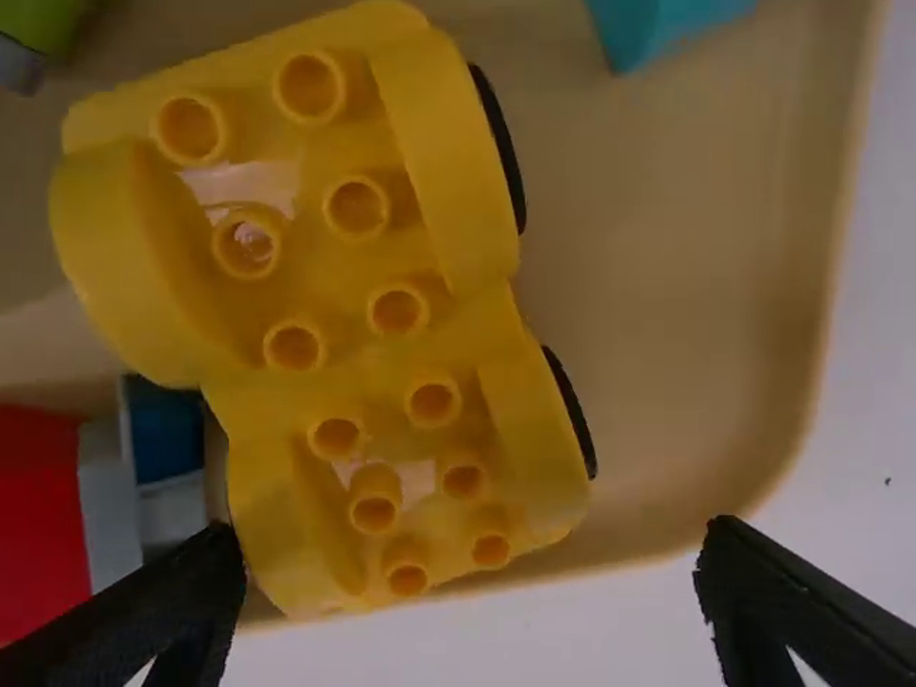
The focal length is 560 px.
Passing an item from the spot of the red block at x=39, y=517 to the spot of the teal block at x=659, y=25, which image direction does it move: left or right?
Answer:
Right.
If a robot used the teal block at x=659, y=25's position as its estimate of where the red block at x=39, y=517 is, which way would that estimate be off in the image, left or right?
Answer:
Right.
